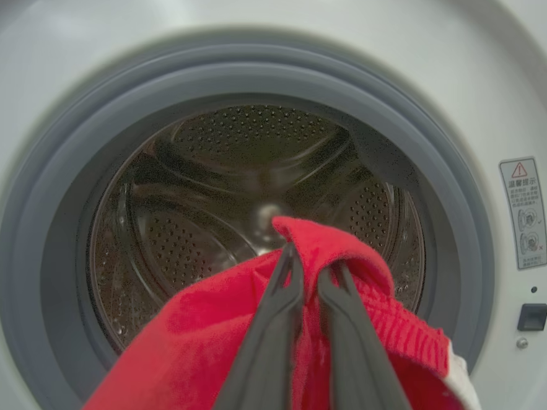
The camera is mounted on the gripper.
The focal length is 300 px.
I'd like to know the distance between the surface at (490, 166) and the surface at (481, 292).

0.086 m

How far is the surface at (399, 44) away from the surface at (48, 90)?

0.198 m

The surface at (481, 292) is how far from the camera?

0.188 m

